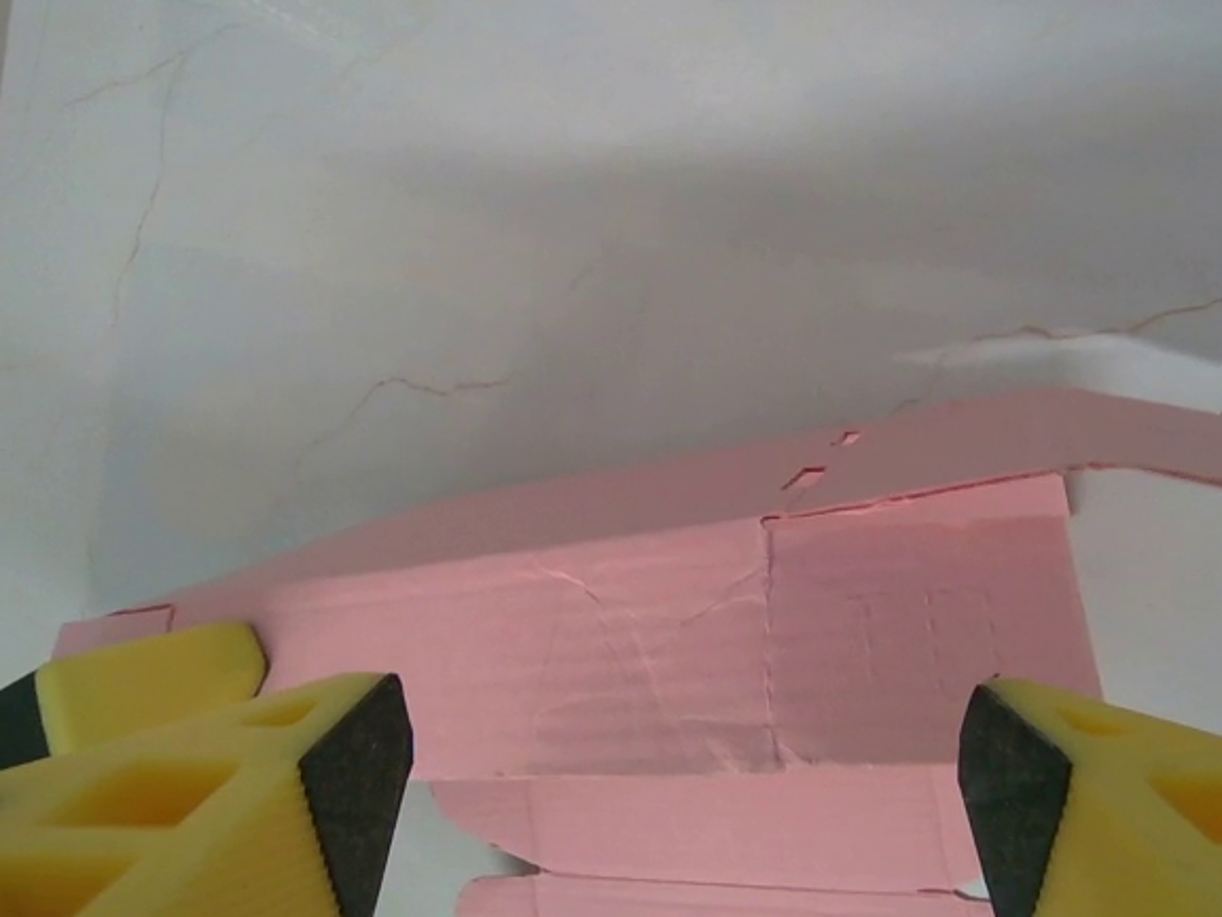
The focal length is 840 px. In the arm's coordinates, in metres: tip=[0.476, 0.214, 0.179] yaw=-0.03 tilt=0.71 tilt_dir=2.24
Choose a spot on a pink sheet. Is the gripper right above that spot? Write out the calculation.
Pink sheet: pixel (699, 640)
Going straight down, the gripper lands at: (802, 651)
Offset right in the picture ~ -0.016 m
Offset up in the picture ~ 0.001 m
Picture right, in the arm's axes = (cos(yaw), sin(yaw)) = (cos(-0.03), sin(-0.03)) = (1.000, -0.030)
Picture up, in the arm's axes = (-sin(yaw), cos(yaw)) = (0.030, 1.000)
Move = offset right * picture right + offset up * picture up = -0.016 * (1.000, -0.030) + 0.001 * (0.030, 1.000) = (-0.016, 0.001) m
Goal = tip + move = (0.476, 0.214) + (-0.016, 0.001) = (0.460, 0.215) m
Length of the move = sqrt((-0.016)**2 + 0.001**2) = 0.016 m
Lined up (within 0.02 m)? 0.016 < 0.02, so yes
